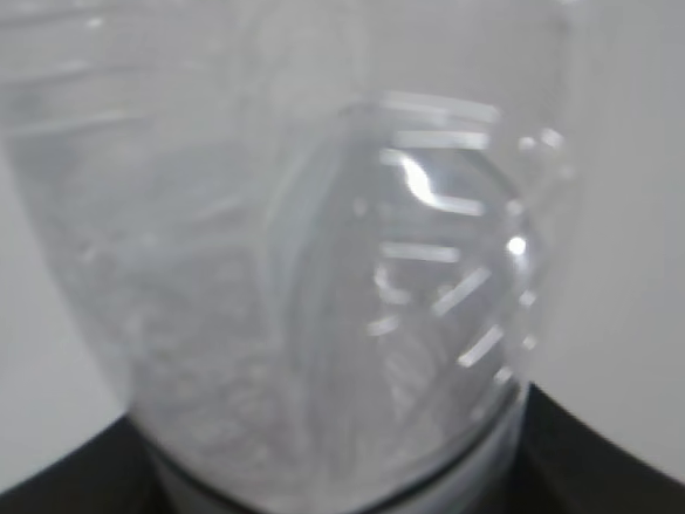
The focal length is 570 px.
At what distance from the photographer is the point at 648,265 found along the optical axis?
12.09 inches

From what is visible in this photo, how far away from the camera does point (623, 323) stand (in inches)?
11.74

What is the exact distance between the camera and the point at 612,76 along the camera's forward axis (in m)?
0.334

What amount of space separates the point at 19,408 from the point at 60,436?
0.092ft

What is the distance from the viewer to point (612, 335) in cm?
29.9

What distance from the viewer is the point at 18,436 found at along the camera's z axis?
1.069 feet

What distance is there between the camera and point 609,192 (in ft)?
1.047

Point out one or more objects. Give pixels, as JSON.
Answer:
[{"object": "clear bottle", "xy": [294, 261]}]

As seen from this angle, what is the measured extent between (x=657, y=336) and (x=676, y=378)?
0.023 m

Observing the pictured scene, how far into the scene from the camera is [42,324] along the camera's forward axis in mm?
342

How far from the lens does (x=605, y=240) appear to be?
31.3cm

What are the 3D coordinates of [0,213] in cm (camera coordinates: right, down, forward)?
(-18.7, -2.4, 31.6)

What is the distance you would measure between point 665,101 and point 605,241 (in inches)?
3.80

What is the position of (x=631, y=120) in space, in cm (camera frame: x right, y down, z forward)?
(16.5, -7.8, 32.7)

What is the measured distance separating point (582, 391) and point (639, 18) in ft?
0.744
